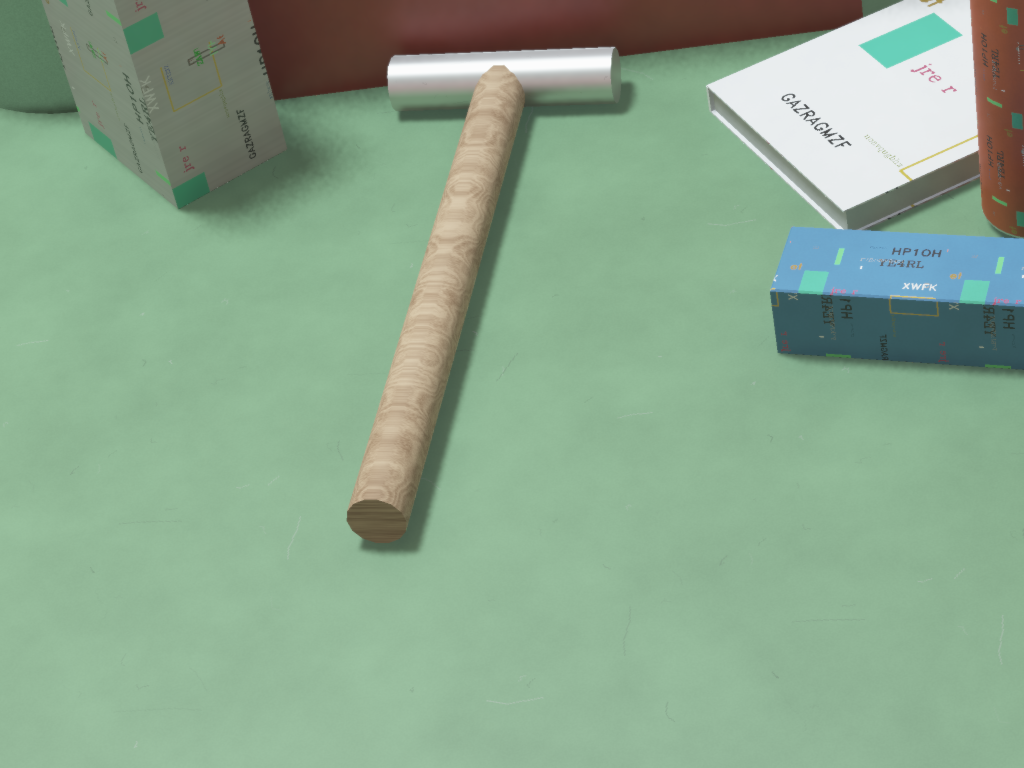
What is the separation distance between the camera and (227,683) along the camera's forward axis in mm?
1026

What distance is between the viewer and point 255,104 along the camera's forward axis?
4.151 ft

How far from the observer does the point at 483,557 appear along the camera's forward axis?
105.5 cm

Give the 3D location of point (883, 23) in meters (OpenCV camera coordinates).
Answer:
(0.177, -0.172, 1.262)

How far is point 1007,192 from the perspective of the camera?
3.710 ft

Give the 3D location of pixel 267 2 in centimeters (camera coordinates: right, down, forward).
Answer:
(-11.9, -18.6, 128.7)

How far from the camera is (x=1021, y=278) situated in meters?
1.07

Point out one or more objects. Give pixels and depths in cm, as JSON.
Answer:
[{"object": "hammer", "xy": [456, 245], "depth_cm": 117.1}]

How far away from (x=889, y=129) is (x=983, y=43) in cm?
11.3

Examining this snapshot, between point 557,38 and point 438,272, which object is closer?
point 438,272

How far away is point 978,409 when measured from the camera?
107.3cm

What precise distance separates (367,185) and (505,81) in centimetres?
8.2

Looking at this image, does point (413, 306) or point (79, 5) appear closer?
point (413, 306)

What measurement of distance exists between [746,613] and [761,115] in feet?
0.99

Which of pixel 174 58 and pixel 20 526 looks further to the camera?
pixel 174 58

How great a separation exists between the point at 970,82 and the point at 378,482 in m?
0.35

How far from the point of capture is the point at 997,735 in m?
0.94

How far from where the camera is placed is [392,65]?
128.4cm
